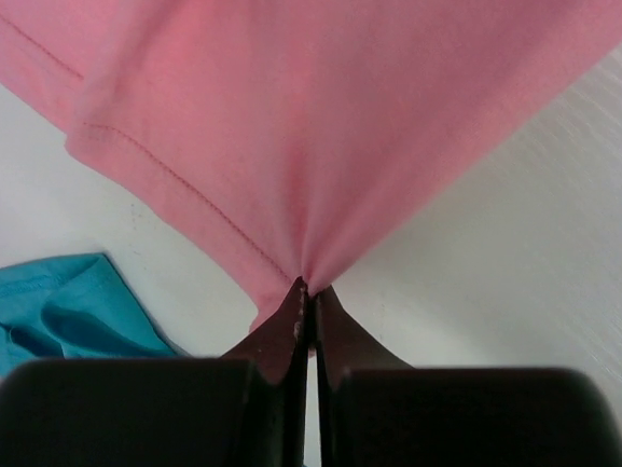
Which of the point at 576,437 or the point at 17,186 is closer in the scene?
the point at 576,437

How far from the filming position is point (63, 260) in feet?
0.75

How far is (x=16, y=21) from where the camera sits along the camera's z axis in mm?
165

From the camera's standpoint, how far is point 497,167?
0.418 feet

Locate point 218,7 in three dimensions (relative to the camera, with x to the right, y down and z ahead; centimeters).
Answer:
(-3.0, -7.3, 13.6)

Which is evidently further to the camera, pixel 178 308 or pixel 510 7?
pixel 178 308

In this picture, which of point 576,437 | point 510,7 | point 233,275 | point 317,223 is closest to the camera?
point 576,437

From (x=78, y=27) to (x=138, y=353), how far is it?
0.515ft

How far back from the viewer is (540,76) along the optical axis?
0.11 meters

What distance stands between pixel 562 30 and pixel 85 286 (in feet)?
0.71

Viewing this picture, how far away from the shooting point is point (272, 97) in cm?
14.3

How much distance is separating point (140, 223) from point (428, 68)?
0.463 ft

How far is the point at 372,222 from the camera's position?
148 millimetres

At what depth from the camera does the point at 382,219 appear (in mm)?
147

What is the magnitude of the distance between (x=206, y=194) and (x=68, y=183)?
77 mm

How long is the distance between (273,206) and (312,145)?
0.099ft

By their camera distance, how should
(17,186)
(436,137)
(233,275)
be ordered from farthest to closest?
(17,186), (233,275), (436,137)

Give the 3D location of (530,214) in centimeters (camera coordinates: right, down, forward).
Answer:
(6.9, -0.6, 13.1)

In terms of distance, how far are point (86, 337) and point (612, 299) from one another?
23.6 cm

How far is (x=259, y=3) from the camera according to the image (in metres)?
0.13

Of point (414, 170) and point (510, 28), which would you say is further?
point (414, 170)

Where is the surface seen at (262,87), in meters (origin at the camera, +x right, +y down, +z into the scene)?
(-0.016, -0.049, 0.143)

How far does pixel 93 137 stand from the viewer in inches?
6.98
